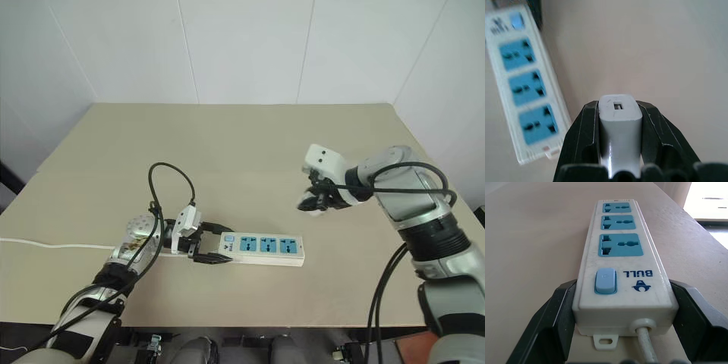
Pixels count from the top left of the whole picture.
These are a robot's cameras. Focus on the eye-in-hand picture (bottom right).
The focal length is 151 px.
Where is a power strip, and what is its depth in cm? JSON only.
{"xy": [624, 253], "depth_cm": 11.0}
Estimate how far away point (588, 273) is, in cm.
9.6
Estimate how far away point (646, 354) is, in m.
0.079
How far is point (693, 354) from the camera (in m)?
0.068
